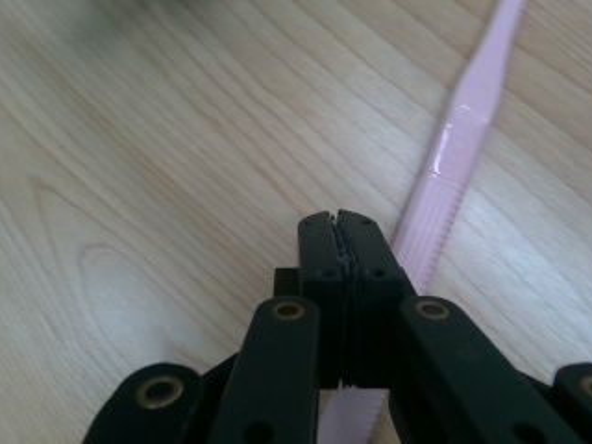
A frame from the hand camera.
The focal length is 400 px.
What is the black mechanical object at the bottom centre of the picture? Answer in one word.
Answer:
Gripper
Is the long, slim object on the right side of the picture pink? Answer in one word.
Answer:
Yes
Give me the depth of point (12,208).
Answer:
around 13.6 cm
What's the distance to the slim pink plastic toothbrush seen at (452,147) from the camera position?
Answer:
around 11.3 cm
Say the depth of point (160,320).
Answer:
around 12.1 cm
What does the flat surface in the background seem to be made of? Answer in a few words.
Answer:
Light wood
